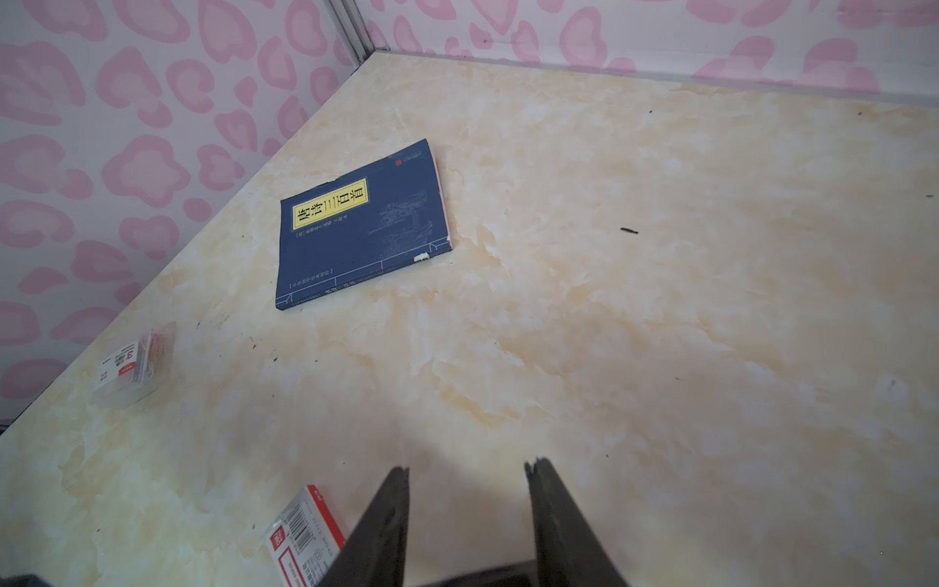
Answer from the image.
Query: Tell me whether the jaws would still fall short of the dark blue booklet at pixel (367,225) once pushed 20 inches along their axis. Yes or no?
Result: No
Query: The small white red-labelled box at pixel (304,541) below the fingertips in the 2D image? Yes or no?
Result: Yes
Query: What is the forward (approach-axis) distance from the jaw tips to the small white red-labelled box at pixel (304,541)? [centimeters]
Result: 6.3 centimeters
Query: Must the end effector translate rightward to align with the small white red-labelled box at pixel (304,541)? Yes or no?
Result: No
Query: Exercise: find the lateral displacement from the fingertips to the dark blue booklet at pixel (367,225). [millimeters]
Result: 98 millimeters left
